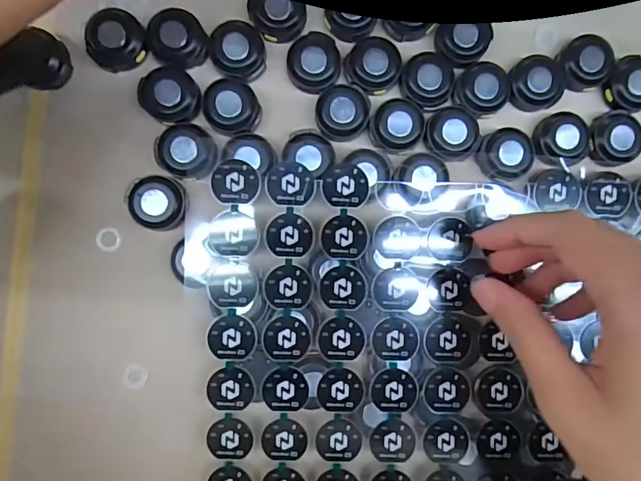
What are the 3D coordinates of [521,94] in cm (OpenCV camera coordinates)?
(11.2, -8.2, 24.0)

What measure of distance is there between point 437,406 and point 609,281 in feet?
0.41

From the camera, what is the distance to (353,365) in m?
0.24

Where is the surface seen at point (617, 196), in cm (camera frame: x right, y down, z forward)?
(16.3, -2.4, 23.2)

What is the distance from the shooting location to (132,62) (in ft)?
0.79

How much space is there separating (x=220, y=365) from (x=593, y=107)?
255 mm

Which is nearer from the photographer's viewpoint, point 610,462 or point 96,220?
point 610,462

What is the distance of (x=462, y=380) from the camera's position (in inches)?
9.24

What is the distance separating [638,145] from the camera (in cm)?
23.7

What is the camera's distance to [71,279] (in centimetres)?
24.8

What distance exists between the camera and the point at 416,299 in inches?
9.33

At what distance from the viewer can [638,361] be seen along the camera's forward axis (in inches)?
5.27

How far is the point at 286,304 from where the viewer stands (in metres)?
0.24

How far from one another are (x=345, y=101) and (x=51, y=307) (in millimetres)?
194

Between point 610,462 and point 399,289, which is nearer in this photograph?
point 610,462

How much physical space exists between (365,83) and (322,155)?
4.7 centimetres

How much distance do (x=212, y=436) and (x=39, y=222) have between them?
147 millimetres

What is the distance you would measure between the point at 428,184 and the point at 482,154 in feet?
0.12

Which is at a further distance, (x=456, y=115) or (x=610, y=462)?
(x=456, y=115)

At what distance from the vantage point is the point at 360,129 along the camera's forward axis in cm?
24.1

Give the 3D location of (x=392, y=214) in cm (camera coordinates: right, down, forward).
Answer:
(3.9, -1.4, 23.6)
